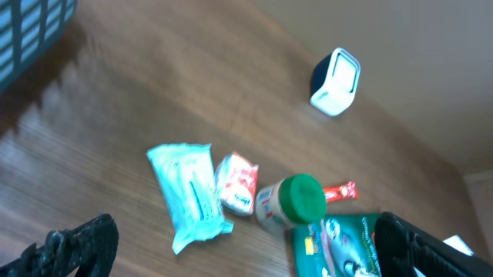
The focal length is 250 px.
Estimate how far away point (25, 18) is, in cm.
21.2
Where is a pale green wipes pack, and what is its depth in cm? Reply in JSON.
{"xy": [180, 161], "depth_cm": 31.0}
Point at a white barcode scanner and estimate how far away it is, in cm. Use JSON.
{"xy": [336, 72], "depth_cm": 54.4}
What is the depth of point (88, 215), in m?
0.259
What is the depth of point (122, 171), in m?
0.295
